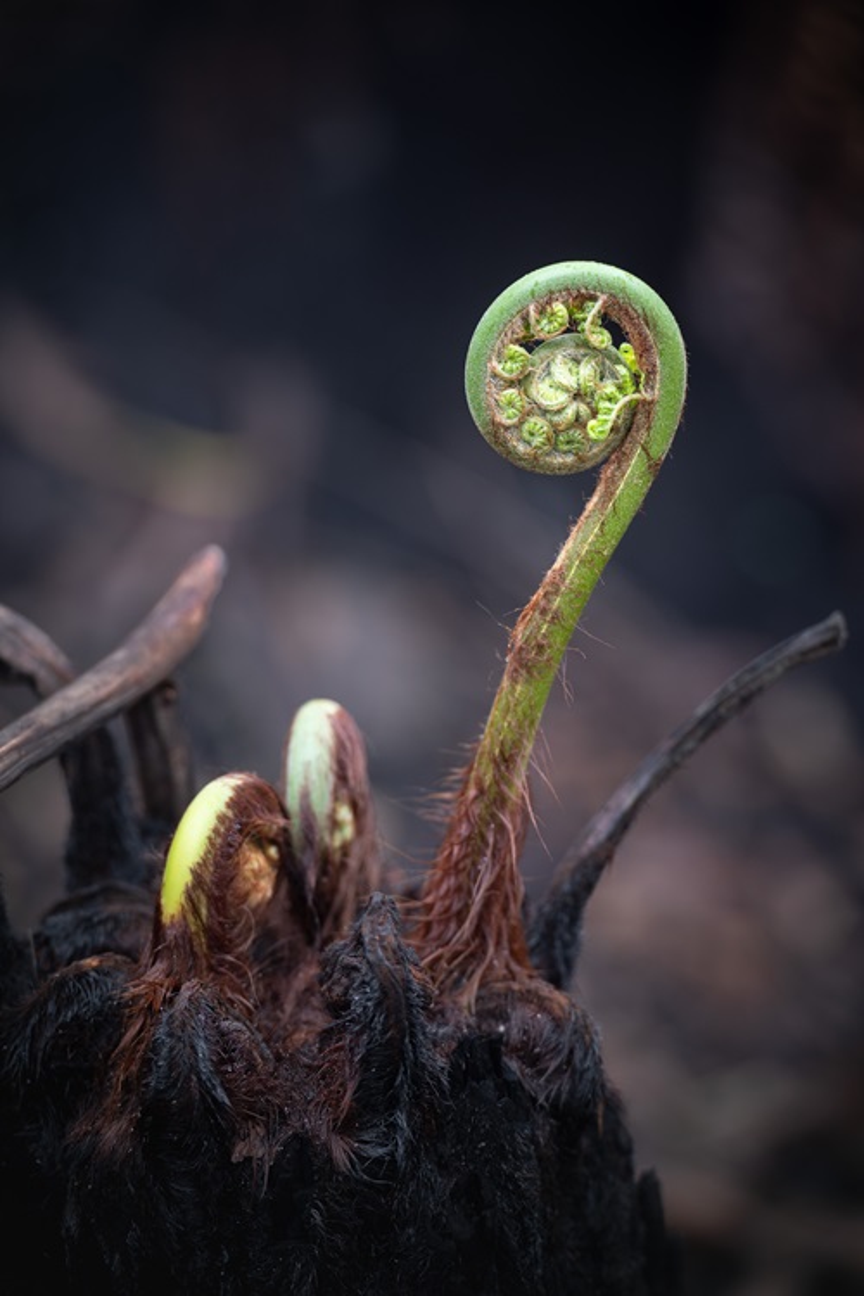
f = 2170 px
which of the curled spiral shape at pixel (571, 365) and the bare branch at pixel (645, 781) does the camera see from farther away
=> The bare branch.
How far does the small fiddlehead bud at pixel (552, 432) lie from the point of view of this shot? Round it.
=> Around 45 cm.
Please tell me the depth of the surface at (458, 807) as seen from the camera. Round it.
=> Around 49 cm.
